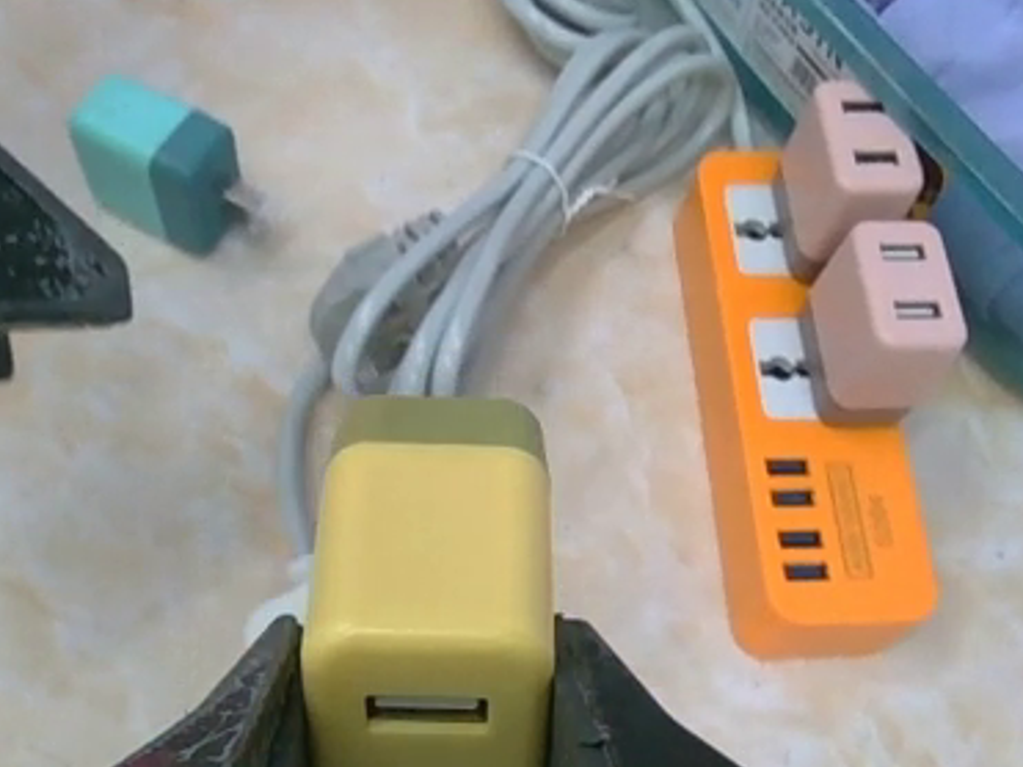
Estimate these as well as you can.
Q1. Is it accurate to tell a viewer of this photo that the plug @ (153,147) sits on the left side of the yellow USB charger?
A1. Yes.

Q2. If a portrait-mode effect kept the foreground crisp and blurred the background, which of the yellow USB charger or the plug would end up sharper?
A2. The yellow USB charger.

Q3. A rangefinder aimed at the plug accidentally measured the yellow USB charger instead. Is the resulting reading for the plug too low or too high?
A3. Too low.

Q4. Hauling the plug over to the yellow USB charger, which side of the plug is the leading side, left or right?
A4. Right.

